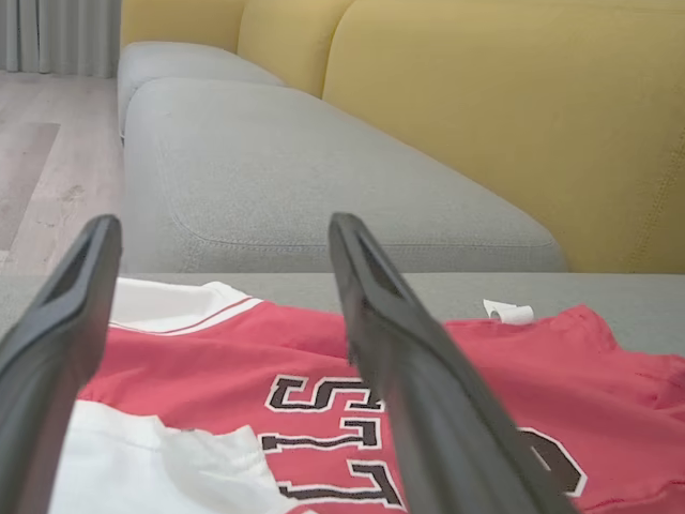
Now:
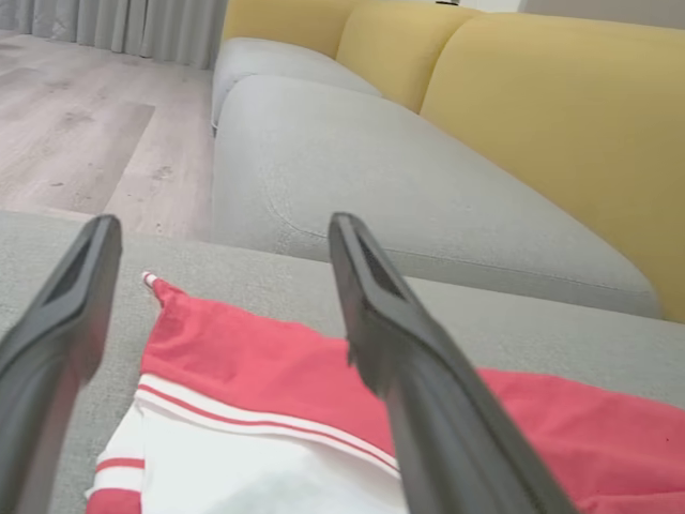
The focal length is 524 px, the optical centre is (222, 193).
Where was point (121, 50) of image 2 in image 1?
[17, 69]
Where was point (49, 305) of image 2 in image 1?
on the gripper
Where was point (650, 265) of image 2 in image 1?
[549, 216]
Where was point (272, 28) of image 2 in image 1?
[169, 29]
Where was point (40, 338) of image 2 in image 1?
on the gripper
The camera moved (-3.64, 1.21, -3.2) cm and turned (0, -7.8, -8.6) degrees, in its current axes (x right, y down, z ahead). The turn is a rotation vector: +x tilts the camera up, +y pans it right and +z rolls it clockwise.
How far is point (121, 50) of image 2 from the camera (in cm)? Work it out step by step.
In image 1: (17, 69)
Lens distortion: small
Corrected for the turn = (17, 69) rotated by (0, 7.8, 8.6) degrees = (115, 51)
Disparity in x = 115 - 121 = -6 px, too small to triangulate
Depth by eye ≈ 359.0 cm
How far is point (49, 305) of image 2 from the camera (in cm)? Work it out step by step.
In image 1: it moves with the camera, so can't triangulate
Depth by eye ≈ 8.2 cm
